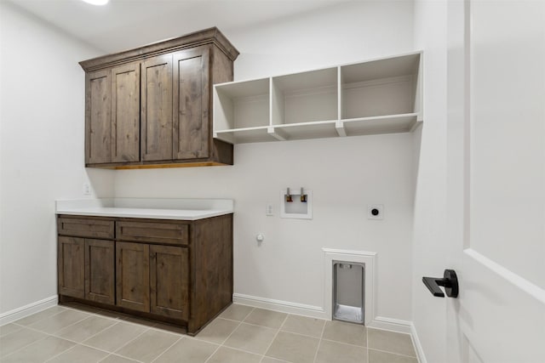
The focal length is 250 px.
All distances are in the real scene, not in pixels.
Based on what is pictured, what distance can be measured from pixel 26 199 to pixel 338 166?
9.18 feet

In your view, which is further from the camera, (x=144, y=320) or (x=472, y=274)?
(x=144, y=320)

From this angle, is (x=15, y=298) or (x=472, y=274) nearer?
(x=472, y=274)

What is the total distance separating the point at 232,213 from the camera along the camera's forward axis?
2547mm

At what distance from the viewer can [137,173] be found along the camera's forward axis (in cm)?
296

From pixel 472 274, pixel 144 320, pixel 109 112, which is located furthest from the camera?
pixel 109 112

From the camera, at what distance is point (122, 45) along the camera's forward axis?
2.89 m

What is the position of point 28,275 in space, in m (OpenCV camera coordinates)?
(-2.21, 0.85, 2.30)

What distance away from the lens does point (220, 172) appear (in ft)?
8.52

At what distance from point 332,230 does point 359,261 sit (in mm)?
327

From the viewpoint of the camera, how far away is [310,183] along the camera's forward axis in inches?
90.4

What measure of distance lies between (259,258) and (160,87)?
186 centimetres

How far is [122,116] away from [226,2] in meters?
1.46

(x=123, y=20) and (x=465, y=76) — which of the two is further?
(x=123, y=20)

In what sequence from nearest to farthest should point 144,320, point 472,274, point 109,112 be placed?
point 472,274 < point 144,320 < point 109,112

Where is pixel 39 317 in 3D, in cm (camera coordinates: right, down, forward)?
(-205, 120, 224)

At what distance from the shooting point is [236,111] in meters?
2.55

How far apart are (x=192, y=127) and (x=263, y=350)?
184cm

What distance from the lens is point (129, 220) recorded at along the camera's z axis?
7.18 feet

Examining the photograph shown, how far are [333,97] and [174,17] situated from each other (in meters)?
1.73

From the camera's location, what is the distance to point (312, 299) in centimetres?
227

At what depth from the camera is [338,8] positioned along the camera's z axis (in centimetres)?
224

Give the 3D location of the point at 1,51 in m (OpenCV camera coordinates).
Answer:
(-2.28, -1.09, 2.14)
